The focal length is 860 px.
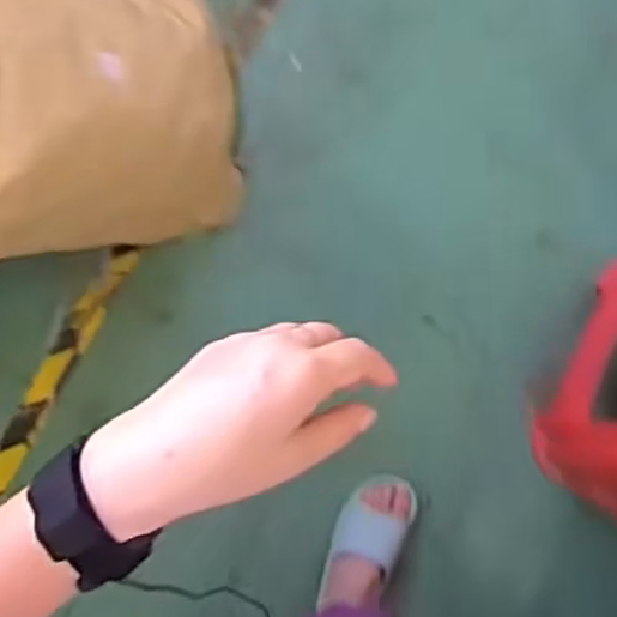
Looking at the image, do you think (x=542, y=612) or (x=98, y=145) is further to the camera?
(x=542, y=612)

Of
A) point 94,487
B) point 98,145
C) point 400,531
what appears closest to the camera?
point 94,487

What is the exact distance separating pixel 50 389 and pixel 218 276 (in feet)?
1.002

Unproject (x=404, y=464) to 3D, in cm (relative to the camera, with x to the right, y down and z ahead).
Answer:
(15.0, 23.4, 137.5)

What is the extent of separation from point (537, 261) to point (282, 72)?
514 mm

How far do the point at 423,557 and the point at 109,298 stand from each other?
0.625 m

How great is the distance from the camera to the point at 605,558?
1.319 metres

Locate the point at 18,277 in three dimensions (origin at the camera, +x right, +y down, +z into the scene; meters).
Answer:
(-0.446, -0.053, 1.364)

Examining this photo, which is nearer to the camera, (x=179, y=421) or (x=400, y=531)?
(x=179, y=421)

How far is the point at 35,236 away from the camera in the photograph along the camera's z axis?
3.603 ft

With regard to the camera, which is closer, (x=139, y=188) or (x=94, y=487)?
(x=94, y=487)

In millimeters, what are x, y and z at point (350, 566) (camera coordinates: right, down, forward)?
(63, 361, 1301)

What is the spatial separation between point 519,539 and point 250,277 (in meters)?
0.566

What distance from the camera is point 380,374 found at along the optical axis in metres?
0.439

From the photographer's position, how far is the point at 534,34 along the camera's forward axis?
1343 mm

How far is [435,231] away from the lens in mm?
1369

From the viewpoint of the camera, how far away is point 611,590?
131.3cm

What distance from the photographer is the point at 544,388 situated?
4.457ft

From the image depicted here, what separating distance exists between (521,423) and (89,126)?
2.539ft

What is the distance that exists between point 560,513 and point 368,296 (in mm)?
432

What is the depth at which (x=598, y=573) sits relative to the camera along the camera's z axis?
1319 mm

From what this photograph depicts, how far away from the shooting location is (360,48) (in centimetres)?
136.5

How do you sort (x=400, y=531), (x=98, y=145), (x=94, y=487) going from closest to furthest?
(x=94, y=487), (x=98, y=145), (x=400, y=531)
